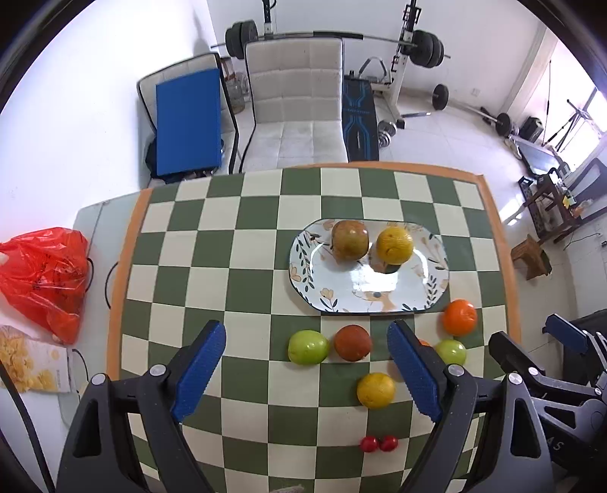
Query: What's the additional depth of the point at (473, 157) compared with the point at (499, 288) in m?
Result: 1.081 m
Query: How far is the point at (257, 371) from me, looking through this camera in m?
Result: 0.334 m
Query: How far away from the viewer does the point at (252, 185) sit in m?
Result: 0.455 m
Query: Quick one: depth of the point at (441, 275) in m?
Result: 0.357 m
